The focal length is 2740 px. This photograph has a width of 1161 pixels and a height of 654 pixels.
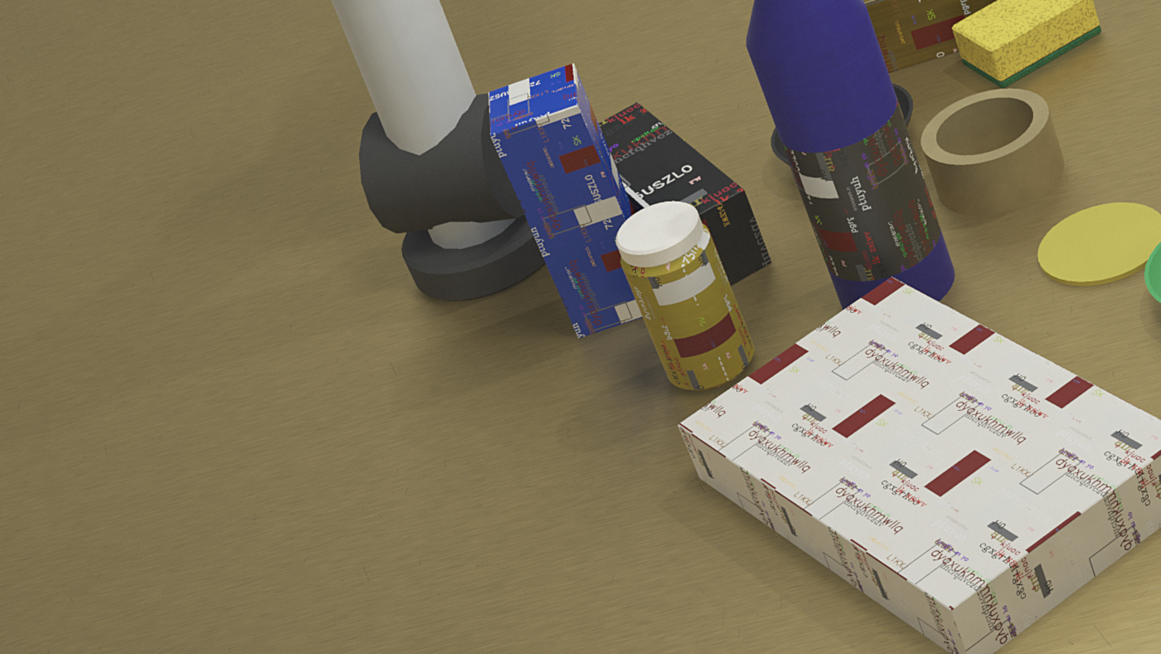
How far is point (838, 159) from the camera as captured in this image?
192.3 cm

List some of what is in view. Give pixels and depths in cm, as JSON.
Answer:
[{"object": "sponge", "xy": [1022, 36], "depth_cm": 219.3}, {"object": "box", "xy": [567, 192], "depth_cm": 205.7}]

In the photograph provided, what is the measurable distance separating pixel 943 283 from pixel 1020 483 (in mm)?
306

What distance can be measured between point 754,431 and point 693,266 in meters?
0.15

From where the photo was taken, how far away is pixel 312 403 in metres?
2.19

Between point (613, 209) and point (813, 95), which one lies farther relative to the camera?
point (613, 209)

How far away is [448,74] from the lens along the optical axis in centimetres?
216.3

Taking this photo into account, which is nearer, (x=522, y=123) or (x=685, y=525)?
(x=685, y=525)

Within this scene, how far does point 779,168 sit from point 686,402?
0.30 metres

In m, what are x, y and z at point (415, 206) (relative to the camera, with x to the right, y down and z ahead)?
(-0.133, -0.097, 2.202)

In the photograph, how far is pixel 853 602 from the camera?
176.8 centimetres

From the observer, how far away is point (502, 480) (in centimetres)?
201.2

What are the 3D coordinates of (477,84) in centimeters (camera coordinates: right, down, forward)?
(-9.6, -22.5, 253.3)

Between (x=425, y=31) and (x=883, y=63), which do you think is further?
(x=425, y=31)

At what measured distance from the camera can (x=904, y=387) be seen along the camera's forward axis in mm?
1847

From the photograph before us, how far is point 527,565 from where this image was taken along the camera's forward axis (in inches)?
75.59

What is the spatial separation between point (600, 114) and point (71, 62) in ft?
2.45

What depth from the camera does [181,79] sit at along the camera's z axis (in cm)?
276.7
